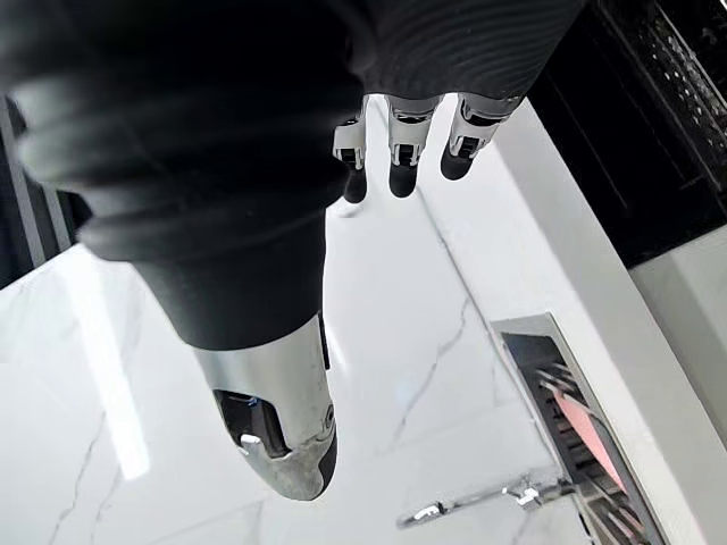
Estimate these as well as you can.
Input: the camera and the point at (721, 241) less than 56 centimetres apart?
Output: Yes.
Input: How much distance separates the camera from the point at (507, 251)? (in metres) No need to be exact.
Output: 0.33 metres.
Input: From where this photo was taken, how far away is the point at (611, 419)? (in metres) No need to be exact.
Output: 0.24 metres.
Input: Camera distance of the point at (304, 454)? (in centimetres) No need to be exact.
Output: 8 centimetres.
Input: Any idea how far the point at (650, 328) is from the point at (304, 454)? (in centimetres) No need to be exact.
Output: 25 centimetres.
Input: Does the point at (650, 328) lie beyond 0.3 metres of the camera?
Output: No.
